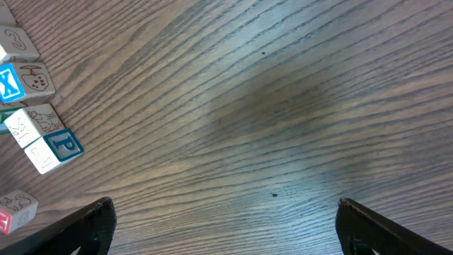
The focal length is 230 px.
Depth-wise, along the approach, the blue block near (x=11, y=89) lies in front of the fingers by 124 mm.
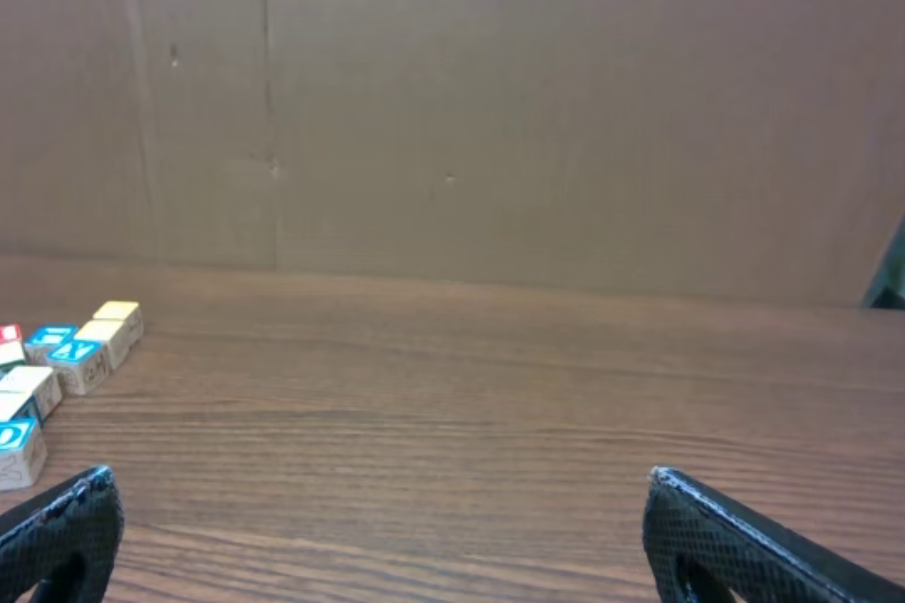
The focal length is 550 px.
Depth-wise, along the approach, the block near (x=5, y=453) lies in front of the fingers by 177 mm.
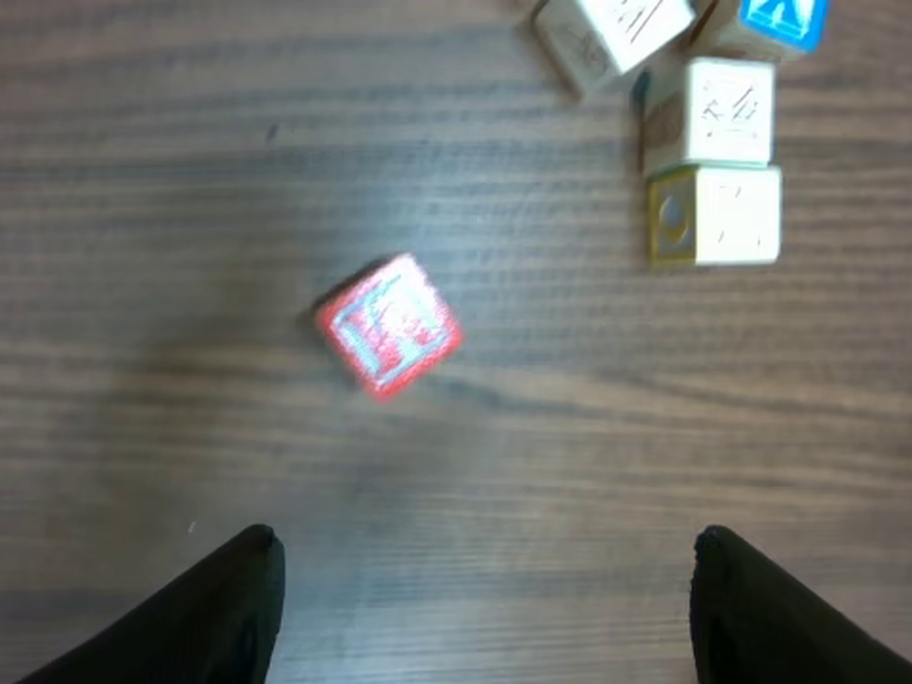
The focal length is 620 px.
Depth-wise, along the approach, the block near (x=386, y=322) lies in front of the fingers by 81 mm.
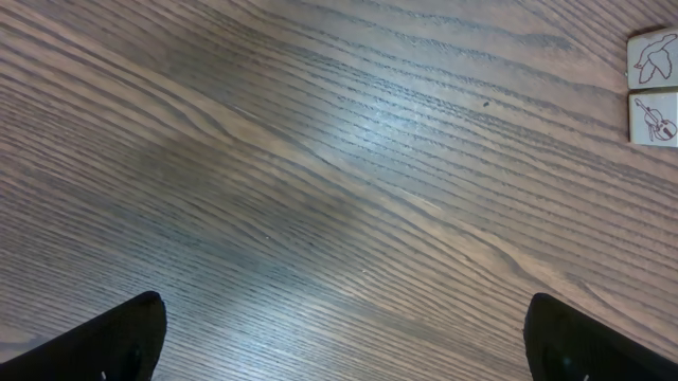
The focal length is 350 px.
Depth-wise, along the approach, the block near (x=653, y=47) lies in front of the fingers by 132 mm.
